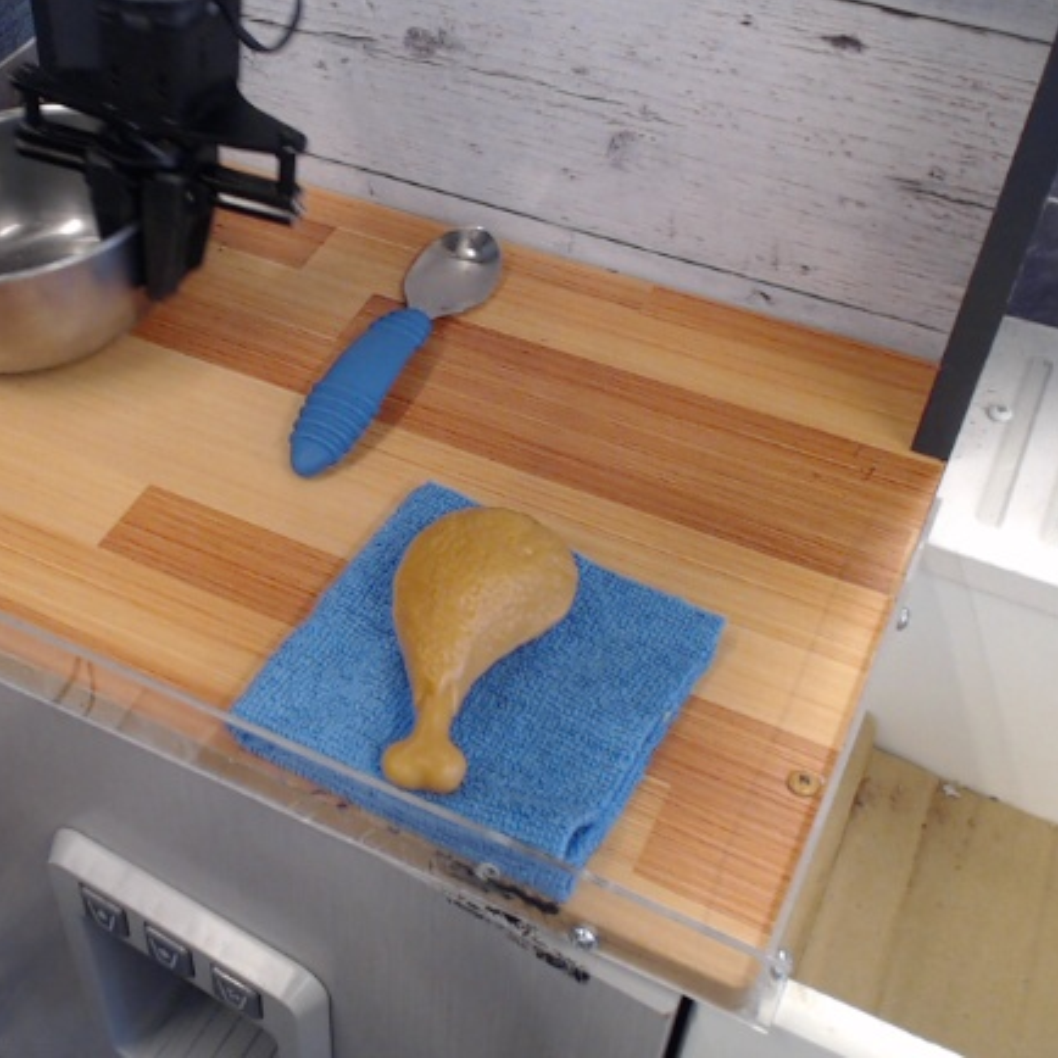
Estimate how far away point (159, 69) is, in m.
0.45
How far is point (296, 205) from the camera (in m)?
0.47
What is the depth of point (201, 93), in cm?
46.8
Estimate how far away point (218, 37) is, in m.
0.47
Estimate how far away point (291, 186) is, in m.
0.47
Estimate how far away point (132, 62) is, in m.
0.45
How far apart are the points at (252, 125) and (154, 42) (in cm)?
4.0
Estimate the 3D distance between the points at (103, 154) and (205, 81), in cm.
4.0
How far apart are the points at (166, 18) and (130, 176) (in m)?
0.06
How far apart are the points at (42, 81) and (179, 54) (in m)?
0.06
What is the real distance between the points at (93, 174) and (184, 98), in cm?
4.3
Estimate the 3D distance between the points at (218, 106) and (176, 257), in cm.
5.1
